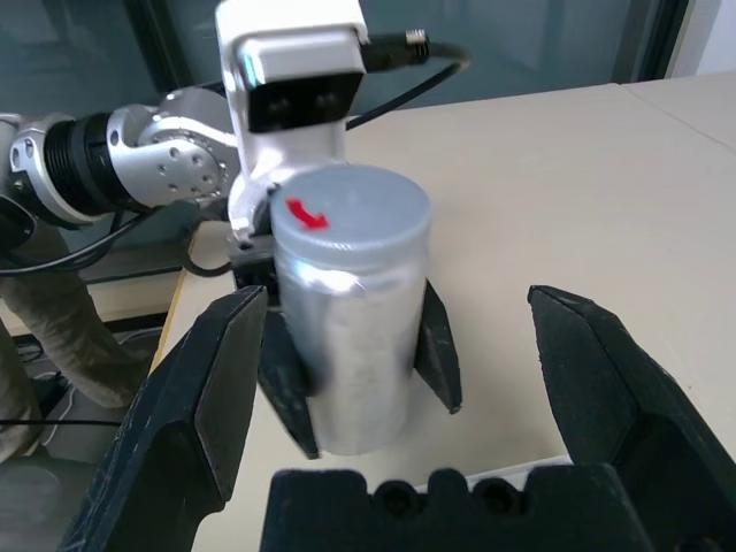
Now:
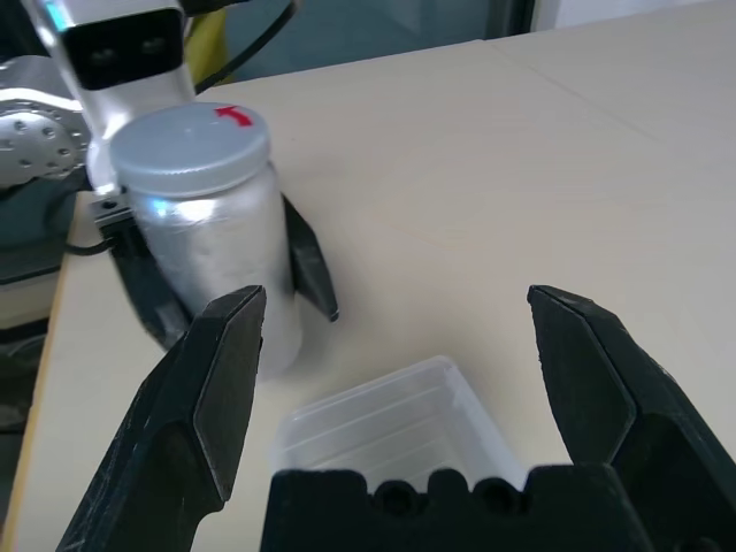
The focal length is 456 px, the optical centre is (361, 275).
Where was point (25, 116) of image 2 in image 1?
[181, 144]
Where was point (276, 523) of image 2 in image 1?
on the gripper
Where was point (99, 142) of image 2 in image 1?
[246, 179]
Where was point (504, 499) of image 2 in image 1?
on the gripper
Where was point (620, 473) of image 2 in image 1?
on the gripper
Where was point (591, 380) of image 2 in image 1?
on the gripper
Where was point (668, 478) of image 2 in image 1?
on the gripper
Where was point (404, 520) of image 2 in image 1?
on the gripper
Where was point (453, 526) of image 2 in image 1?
on the gripper
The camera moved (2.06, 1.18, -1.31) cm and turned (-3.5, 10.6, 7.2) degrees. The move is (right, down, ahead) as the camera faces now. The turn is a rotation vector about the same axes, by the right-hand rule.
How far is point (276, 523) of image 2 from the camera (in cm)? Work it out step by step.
Same point in image 1: it moves with the camera, so can't triangulate
Depth ≈ 5.8 cm
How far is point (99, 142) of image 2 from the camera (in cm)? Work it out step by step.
Same point in image 1: (246, 179)
Lens distortion: small
Corrected for the turn = (246, 179) rotated by (3.5, -10.6, -7.2) degrees = (134, 164)
Parallax in x = 134 − 99 = 35 px
Pixels from centre = 134 − 361 = -227 px
Depth = (focal length × move right − pixels from centre × move ahead) ÷ parallax = (456 × 2.06 − (-227) × (-1.31)) ÷ 35 = (939.36 − 297.37) ÷ 35 = 641.99 ÷ 35 = 18.3 cm
